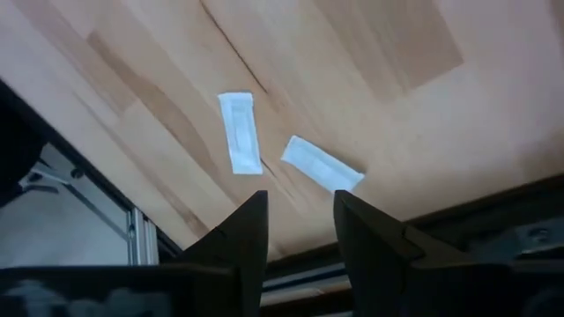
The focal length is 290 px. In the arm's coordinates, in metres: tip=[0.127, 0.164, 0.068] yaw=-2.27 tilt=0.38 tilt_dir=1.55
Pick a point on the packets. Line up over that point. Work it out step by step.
Packets: pixel (241, 135)
Spot straight below the gripper: (336, 124)
Error right in the image ≈ -0.060 m
Error up in the image ≈ -0.017 m
Image right, in the arm's axes = (cos(yaw), sin(yaw)) = (cos(-2.27), sin(-2.27)) = (-0.644, -0.765)
Image up, in the arm's axes = (-sin(yaw), cos(yaw)) = (0.765, -0.644)
Move = error right · image right + error up · image up = -0.060 · (-0.644, -0.765) + (-0.017) · (0.765, -0.644) = (0.026, 0.057) m
Goal = tip + move = (0.127, 0.164) + (0.026, 0.057) = (0.153, 0.221) m
Length of the move = √(0.026² + 0.057²) = 0.063 m
Already lined up (within 0.02 m)? 0.063 ≥ 0.02, so no
